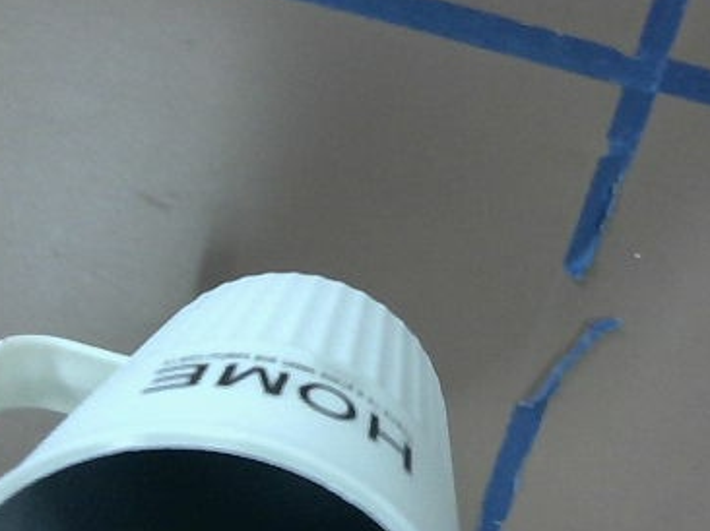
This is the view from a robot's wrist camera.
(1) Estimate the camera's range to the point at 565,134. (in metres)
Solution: 0.264 metres
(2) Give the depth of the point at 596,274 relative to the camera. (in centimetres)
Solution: 27.2 centimetres
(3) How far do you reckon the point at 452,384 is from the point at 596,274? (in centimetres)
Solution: 5.6 centimetres
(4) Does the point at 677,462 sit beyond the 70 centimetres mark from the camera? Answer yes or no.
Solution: No
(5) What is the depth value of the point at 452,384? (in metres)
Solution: 0.281 metres
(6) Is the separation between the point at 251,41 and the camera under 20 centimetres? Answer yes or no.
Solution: No
